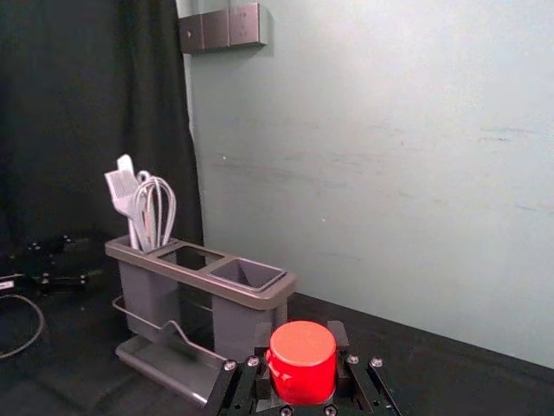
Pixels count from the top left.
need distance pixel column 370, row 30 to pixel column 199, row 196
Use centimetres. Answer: About 66.6 cm.
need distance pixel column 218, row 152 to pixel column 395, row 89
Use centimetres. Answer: About 52.1 cm.
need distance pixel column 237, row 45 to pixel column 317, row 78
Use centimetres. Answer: About 22.4 cm.
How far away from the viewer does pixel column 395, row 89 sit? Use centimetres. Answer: Close to 72.3 cm.
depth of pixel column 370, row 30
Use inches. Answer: Pixel column 370, row 30 sits about 28.3 in away.
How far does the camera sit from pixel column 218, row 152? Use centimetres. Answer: Its depth is about 101.2 cm.
